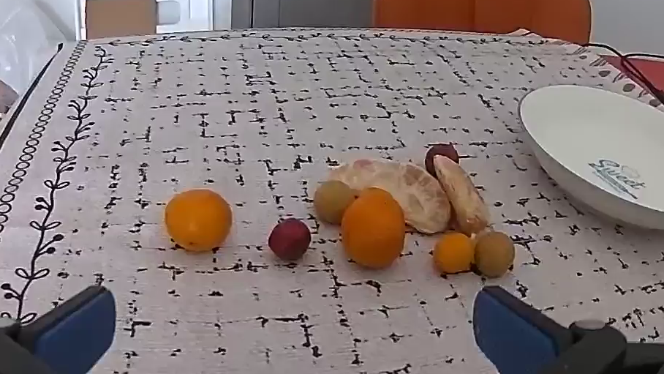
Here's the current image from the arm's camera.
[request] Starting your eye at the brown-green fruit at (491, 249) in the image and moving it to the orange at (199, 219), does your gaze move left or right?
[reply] Left.
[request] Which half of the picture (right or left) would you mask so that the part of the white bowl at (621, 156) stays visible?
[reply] Left.
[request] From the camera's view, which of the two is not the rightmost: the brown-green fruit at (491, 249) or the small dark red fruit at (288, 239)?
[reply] The small dark red fruit.
